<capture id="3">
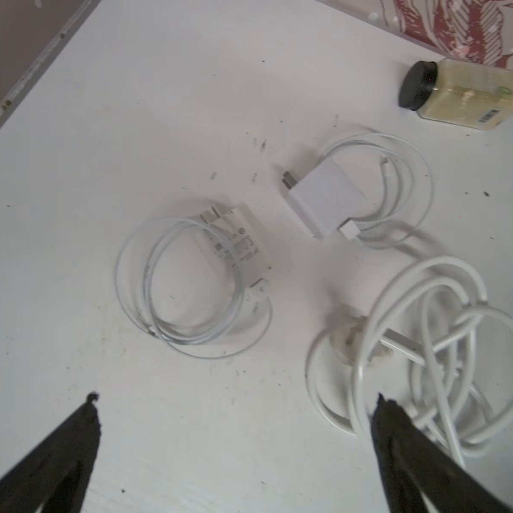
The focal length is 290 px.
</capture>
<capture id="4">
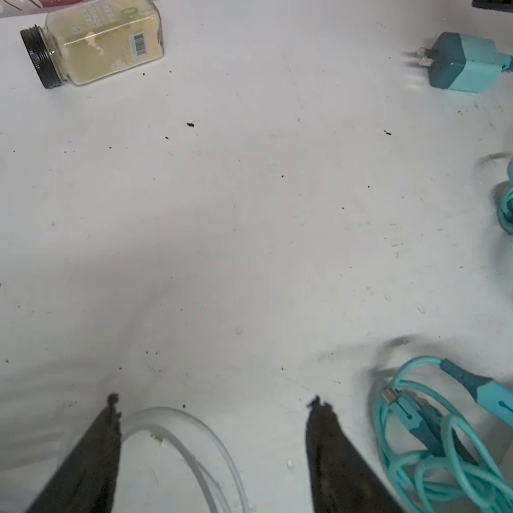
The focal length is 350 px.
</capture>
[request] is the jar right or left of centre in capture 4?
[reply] Left.
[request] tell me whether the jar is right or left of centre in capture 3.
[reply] Right.
